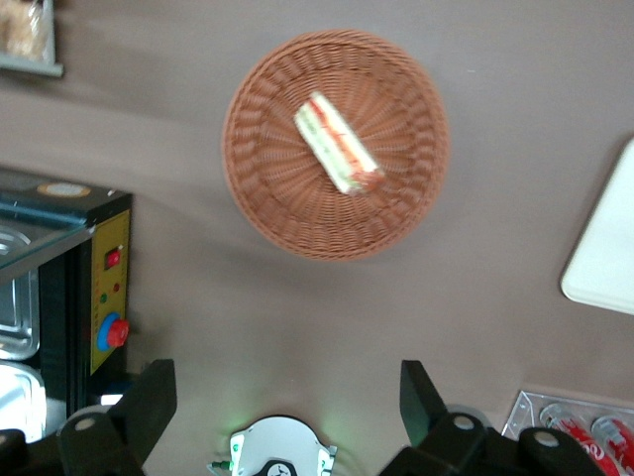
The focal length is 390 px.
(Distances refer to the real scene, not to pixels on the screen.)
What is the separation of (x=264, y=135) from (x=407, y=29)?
236 mm

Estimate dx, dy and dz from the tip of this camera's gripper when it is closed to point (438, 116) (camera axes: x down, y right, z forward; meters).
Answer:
(-0.212, 0.161, 0.318)

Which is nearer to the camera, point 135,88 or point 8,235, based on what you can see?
point 8,235

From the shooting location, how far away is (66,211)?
1.519 ft

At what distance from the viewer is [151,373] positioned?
5.22 inches

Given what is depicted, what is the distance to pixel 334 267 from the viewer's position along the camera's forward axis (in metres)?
0.610

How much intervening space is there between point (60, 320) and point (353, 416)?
0.499 meters

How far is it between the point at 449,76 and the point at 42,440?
1.831ft

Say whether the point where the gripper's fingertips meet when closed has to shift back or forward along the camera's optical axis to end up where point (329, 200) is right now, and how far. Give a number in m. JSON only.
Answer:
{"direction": "forward", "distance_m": 0.400}

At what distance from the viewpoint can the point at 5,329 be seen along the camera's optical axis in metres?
0.529

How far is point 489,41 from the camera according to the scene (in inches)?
19.80

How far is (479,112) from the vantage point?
1.744 ft

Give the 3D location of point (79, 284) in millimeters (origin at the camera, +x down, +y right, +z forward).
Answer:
(53, -309, 491)

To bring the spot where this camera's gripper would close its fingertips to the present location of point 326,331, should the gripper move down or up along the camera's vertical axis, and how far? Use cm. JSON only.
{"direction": "down", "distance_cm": 9.7}

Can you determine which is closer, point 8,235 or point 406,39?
point 8,235

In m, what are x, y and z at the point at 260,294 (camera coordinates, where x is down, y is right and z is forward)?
(0.083, -0.097, 0.628)

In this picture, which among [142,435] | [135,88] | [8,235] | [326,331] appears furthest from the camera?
[326,331]

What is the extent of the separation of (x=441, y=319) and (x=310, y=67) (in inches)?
17.17

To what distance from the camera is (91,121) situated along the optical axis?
54.7 cm

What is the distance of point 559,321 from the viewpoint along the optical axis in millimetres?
631

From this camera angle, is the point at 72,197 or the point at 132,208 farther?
the point at 132,208

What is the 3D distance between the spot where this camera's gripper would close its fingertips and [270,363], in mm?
535

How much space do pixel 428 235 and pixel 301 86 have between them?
0.936ft

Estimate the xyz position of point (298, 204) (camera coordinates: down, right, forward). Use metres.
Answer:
(-0.056, -0.031, 0.567)

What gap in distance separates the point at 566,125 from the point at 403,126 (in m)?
0.229

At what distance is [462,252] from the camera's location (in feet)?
1.961

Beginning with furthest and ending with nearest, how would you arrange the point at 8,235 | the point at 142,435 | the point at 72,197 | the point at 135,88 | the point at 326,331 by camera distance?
the point at 326,331, the point at 135,88, the point at 72,197, the point at 8,235, the point at 142,435
